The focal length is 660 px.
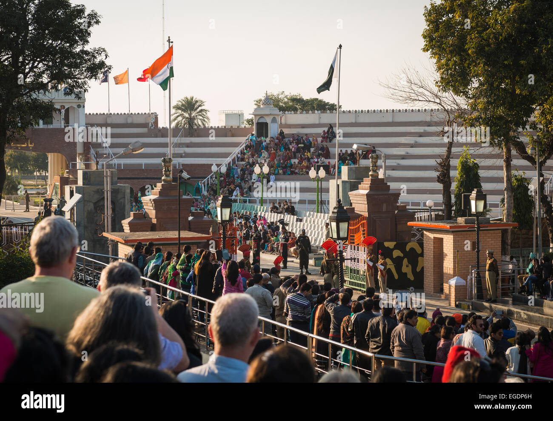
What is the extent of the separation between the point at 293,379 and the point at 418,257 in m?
16.7

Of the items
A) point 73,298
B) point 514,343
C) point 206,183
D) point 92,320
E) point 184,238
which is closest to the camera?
point 92,320

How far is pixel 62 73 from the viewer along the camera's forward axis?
832 inches

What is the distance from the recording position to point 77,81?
861 inches

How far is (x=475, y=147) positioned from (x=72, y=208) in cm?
2856

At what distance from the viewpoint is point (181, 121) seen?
64625mm

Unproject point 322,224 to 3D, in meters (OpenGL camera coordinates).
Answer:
(1.88, -0.58, -26.97)

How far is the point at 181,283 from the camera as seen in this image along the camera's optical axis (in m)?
11.6

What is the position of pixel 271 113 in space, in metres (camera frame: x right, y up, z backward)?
(-0.38, 7.67, -51.69)

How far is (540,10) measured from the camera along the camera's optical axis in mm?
20375

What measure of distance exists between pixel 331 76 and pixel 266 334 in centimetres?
2706

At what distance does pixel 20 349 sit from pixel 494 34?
21.2 meters

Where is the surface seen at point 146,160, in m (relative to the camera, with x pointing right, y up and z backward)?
(-9.81, 3.75, -49.44)

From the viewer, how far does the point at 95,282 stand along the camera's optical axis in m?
13.2

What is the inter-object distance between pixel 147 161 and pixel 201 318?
129 ft

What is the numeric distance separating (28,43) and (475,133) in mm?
15594

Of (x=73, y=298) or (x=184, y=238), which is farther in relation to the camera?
(x=184, y=238)

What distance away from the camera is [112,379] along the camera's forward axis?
253 cm

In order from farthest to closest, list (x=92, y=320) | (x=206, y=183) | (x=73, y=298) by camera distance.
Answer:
(x=206, y=183), (x=73, y=298), (x=92, y=320)

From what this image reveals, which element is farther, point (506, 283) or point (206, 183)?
point (206, 183)

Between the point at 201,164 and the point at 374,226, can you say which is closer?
the point at 374,226

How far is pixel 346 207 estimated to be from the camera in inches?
843

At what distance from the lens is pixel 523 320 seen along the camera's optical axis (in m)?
15.4
